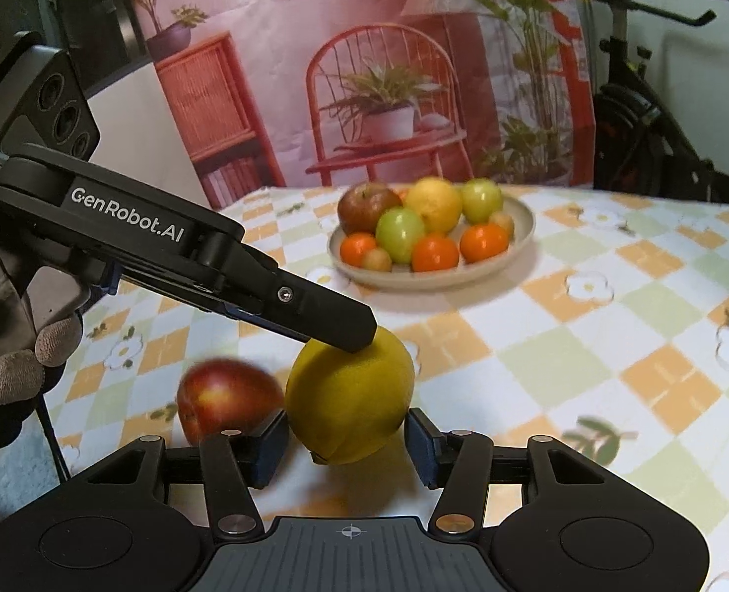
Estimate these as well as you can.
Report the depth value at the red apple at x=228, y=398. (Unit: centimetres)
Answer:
17 centimetres
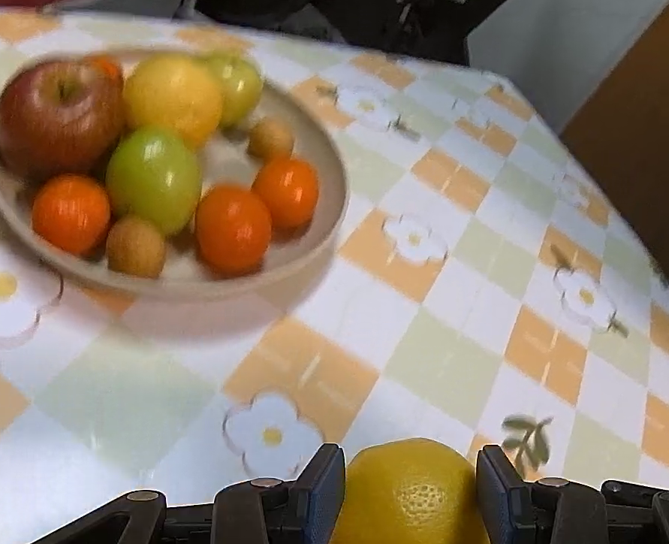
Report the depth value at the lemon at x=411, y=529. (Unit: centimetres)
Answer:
14 centimetres
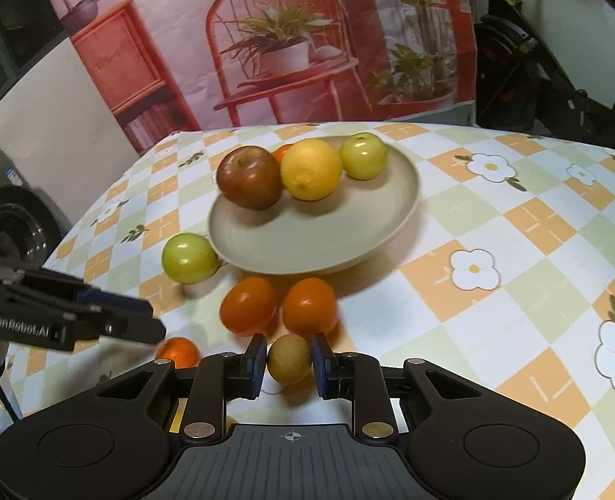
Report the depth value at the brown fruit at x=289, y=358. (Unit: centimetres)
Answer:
13 centimetres
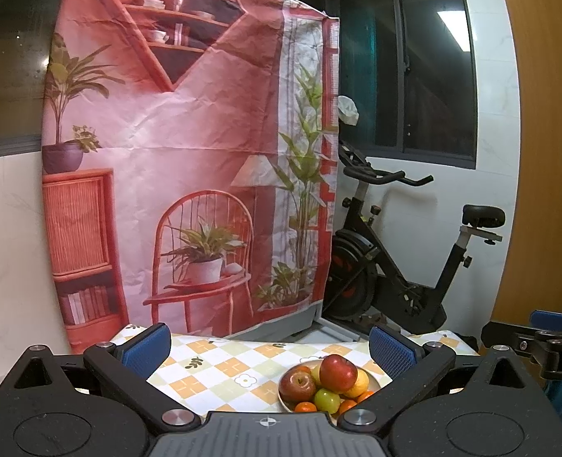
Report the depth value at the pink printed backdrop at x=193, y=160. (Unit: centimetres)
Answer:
97 centimetres
